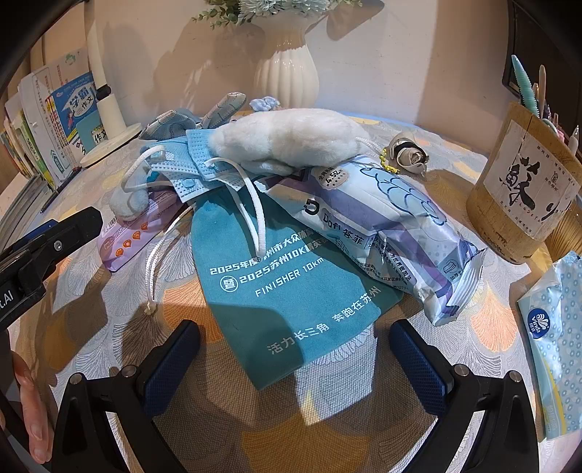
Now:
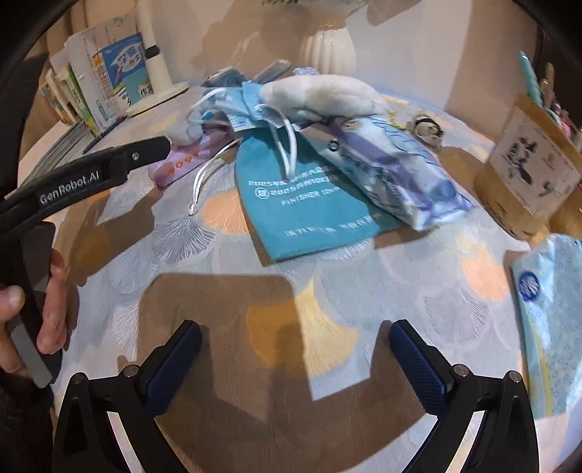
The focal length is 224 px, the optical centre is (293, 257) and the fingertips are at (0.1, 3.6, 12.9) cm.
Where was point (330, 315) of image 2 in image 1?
[336, 428]
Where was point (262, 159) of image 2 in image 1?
[223, 229]
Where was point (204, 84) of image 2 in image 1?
[144, 136]
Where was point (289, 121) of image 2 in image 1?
[251, 179]
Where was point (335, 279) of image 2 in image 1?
[336, 386]
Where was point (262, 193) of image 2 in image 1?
[229, 284]
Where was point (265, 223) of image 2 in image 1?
[238, 331]
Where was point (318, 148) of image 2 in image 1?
[291, 211]
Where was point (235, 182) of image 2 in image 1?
[194, 266]
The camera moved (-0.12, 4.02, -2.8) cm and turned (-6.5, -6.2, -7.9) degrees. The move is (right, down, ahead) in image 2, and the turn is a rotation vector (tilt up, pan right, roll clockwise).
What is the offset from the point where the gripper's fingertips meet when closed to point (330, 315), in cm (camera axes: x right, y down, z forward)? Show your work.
Match in image 1: (336, 428)
Lens distortion: too large to triangulate
Depth ≈ 11.3 cm
Right of the camera = (x − centre x) × depth / focal length = (330 − 293) × 11.3 / 224 = 1.9 cm
Down from the camera = (y − centre y) × depth / focal length = (315 − 257) × 11.3 / 224 = 2.9 cm
Offset = (right, down, depth) − fingertips = (1.9, 2.9, 11.3) − (0.1, 3.6, 12.9) = (1.8, -0.7, -1.6) cm
Between the fingers? maybe
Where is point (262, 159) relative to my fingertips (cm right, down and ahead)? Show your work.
Match in image 1: (223, 229)
Lens distortion: too large to triangulate
Depth ≈ 16.2 cm
Right of the camera ≈ -2.4 cm
Down from the camera ≈ -7.6 cm
Offset = (right, down, depth) − fingertips = (-2.4, -7.6, 16.2) − (0.1, 3.6, 12.9) = (-2.5, -11.2, 3.3) cm
Between the fingers? no
